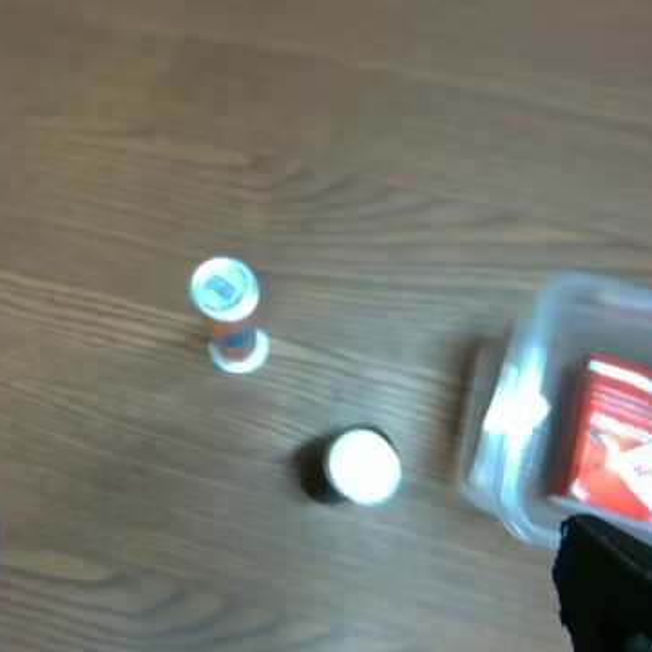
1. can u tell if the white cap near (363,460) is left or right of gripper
right
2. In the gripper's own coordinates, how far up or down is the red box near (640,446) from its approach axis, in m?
down: 0.137 meters
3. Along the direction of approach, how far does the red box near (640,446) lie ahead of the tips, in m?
~0.202 meters
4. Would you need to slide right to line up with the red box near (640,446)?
yep
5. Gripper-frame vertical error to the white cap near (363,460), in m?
down: 0.094 meters
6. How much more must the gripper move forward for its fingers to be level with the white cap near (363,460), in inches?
~5.3 inches
